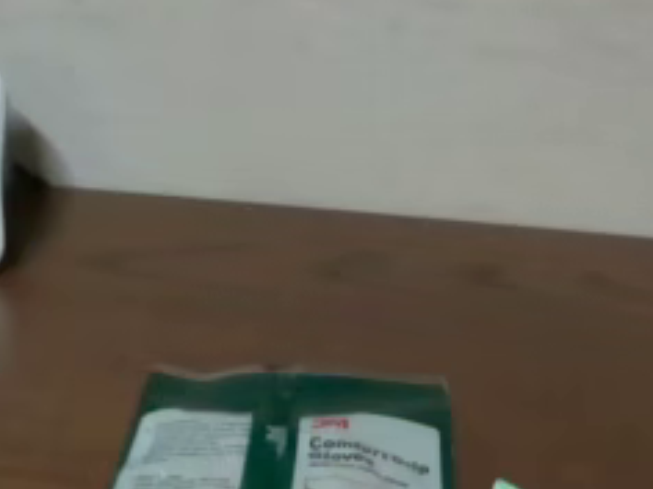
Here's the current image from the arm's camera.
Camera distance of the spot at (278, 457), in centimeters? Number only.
34.9
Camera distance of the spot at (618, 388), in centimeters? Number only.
44.9
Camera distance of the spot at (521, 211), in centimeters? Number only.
62.1
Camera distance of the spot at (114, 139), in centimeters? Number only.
60.8
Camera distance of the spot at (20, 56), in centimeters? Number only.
58.7
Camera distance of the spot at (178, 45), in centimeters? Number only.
58.1
